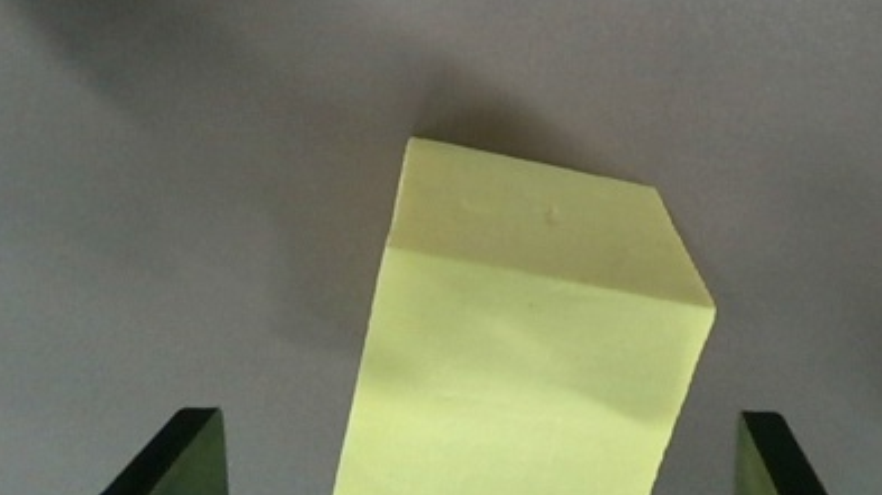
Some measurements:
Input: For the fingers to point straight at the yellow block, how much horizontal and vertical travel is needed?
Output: 0.9cm to the right / 2.5cm up
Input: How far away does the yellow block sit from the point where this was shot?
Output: 15.3cm
